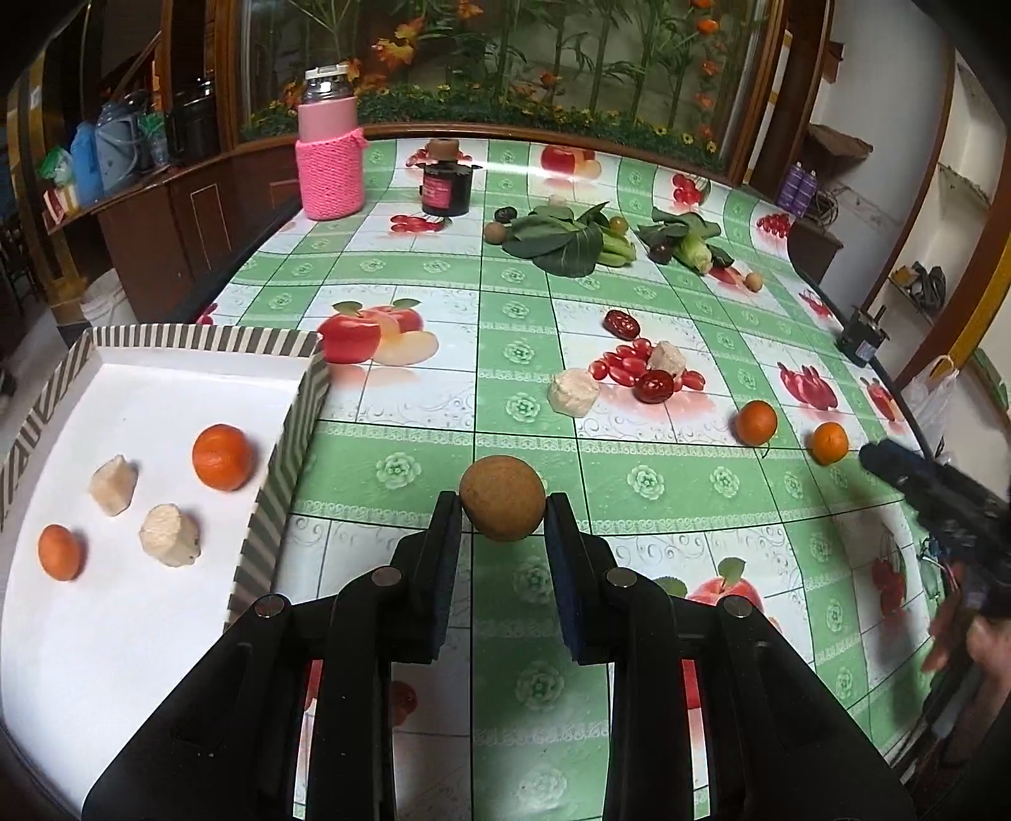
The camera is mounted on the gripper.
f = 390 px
1. The white tray at column 247, row 377 is fixed in place. Closer to the camera or farther from it: which way does the brownish round fruit at column 500, row 489 have to go to reach it?
Farther.
2. Imagine someone sliding the white tray at column 247, row 377 over to the brownish round fruit at column 500, row 489. Right or left, in the image?
Right.
3. Is the brownish round fruit at column 500, row 489 over 2.4 in across? Write 1 for yes and 0 for no.
0
